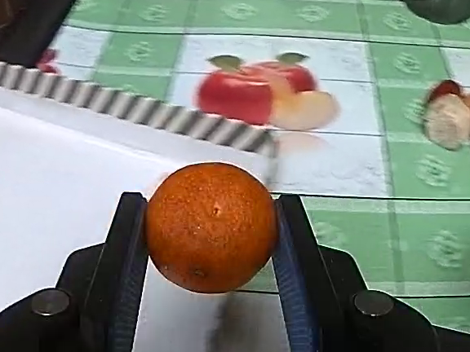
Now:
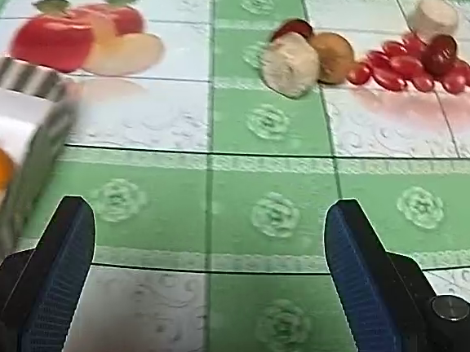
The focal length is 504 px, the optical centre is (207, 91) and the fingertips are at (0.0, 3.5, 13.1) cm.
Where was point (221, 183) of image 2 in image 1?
[402, 224]
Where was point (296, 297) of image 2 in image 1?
out of view
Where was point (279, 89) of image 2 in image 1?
[439, 142]
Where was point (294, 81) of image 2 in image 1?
[454, 136]
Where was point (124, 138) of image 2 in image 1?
[317, 186]
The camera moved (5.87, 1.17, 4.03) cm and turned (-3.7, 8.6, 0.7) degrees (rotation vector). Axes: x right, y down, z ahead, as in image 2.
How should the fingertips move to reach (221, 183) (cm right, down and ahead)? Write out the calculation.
Same point in image 1: (402, 224)
Lens distortion: too large to triangulate
Estimated depth ≈ 21.9 cm
Right of the camera = (x - centre x) × depth / focal length = (221 - 207) × 21.9 / 504 = 0.6 cm
Down from the camera = (y - centre y) × depth / focal length = (183 - 91) × 21.9 / 504 = 4.0 cm
Offset = (right, down, depth) - fingertips = (0.6, 4.0, 21.9) - (0.0, 3.5, 13.1) = (0.6, 0.5, 8.8) cm
Would closing now pinch that exact spot? no
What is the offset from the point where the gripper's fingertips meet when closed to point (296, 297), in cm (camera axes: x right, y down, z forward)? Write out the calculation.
Same point in image 1: out of view, so can't triangulate
Estimated depth ≈ 18.0 cm
Right of the camera ≈ 3.4 cm
Down from the camera ≈ 7.9 cm
Offset = (right, down, depth) - fingertips = (3.4, 7.9, 18.0) - (0.0, 3.5, 13.1) = (3.4, 4.4, 4.9) cm
Would closing now pinch that exact spot? no
